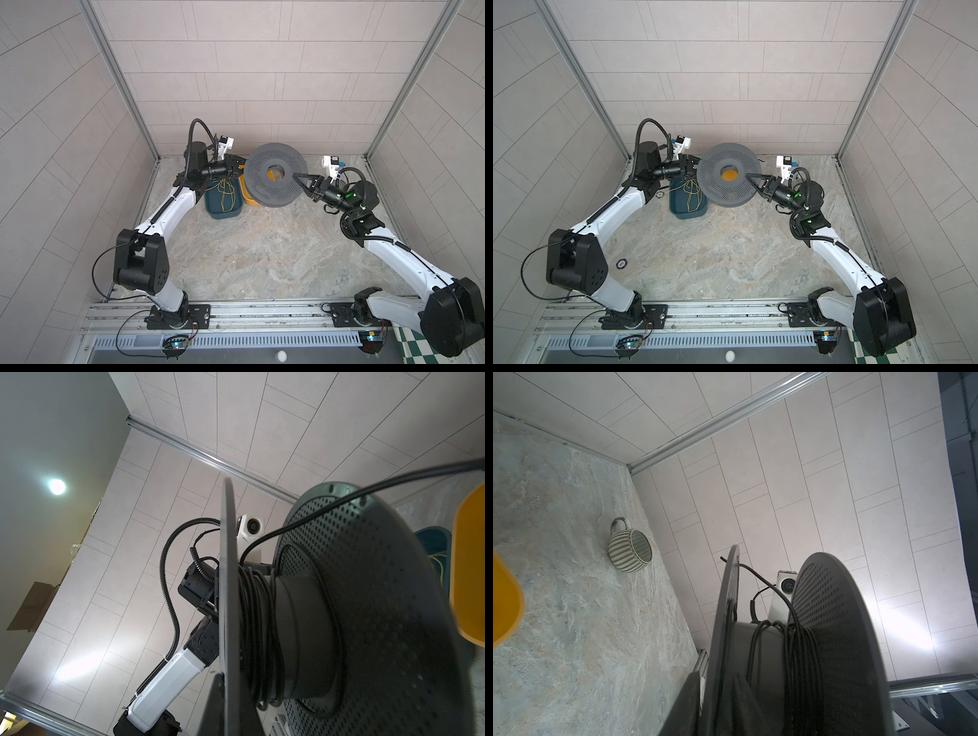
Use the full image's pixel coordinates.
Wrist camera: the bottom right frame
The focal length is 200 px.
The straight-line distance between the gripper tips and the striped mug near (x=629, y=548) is 44 centimetres.
